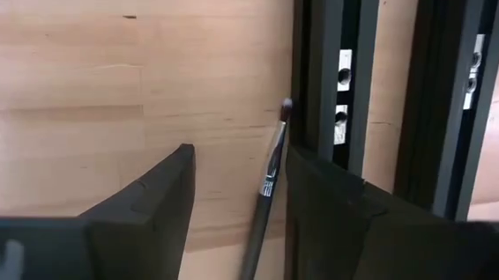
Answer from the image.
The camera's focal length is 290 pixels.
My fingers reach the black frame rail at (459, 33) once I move eight centimetres right, five centimetres up and one centimetre forward.
